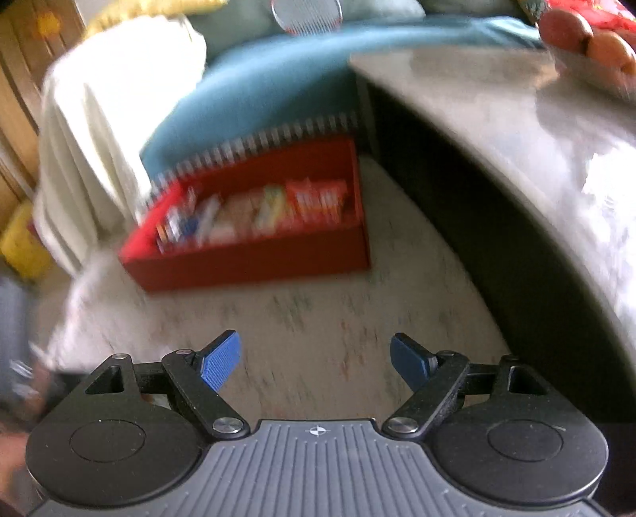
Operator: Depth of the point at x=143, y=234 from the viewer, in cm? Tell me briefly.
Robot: I'd say 34.4 cm.
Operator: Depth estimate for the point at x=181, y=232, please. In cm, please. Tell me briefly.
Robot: Around 36.3 cm.
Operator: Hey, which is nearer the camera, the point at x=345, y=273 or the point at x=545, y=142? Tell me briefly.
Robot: Going with the point at x=545, y=142.
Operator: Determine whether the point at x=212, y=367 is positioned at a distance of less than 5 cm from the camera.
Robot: No.
